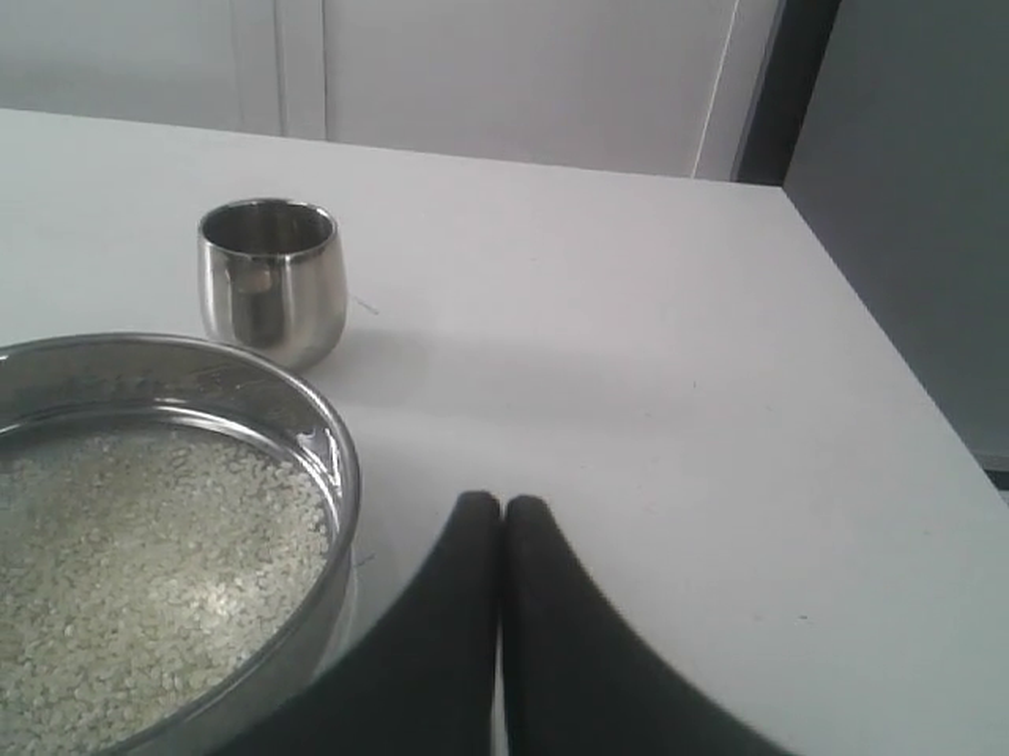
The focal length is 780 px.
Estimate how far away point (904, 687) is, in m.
0.302
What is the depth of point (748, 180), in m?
1.086
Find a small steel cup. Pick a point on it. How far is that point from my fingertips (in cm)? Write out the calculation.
Where the fingertips would meet: pixel (498, 552), depth ≈ 12.0 cm
Small steel cup: pixel (300, 303), depth ≈ 39.4 cm
Ahead = object depth − fingertip depth = 39.4 − 12.0 = 27.4 cm
Right of the fingertips ≈ -10.2 cm
Down from the fingertips ≈ -5.4 cm
Distance = √(ahead² + right² + down²) = √(27.4² + (-10.2)² + (-5.4)²) = 29.7 cm
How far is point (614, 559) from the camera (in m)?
0.341
